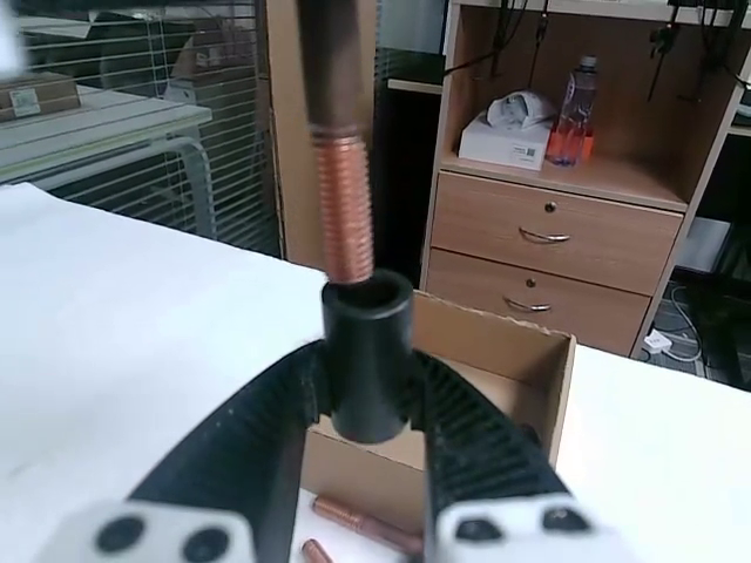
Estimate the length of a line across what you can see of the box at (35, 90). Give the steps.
True size: about 7.0 cm
Edges: (33, 74), (40, 112)
Apparent size = sqrt((40 - 33)^2 + (112 - 74)^2) = 39 px
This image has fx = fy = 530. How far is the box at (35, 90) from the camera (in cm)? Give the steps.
Distance = focal length * true size / apparent size = 530 * 7.0 / 39 = 95.1 cm
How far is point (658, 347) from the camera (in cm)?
169.7
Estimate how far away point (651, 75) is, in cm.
116.2
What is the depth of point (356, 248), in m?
0.113
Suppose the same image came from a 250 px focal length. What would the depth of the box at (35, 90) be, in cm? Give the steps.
Distance = focal length * true size / apparent size = 250 * 7.0 / 39 = 44.9 cm
